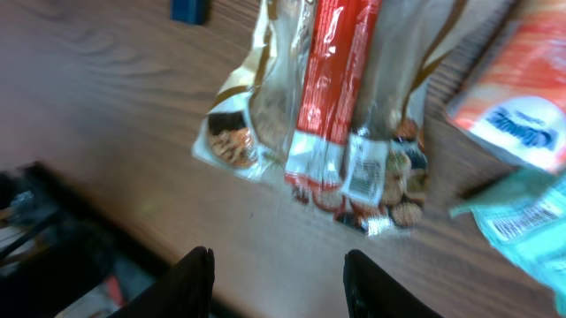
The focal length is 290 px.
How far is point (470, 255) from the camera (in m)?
0.178
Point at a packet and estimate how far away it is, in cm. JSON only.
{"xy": [508, 110], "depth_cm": 12.5}
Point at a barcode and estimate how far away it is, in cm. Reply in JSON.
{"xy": [364, 181], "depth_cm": 15.6}
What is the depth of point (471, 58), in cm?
14.6
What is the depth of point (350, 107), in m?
0.141
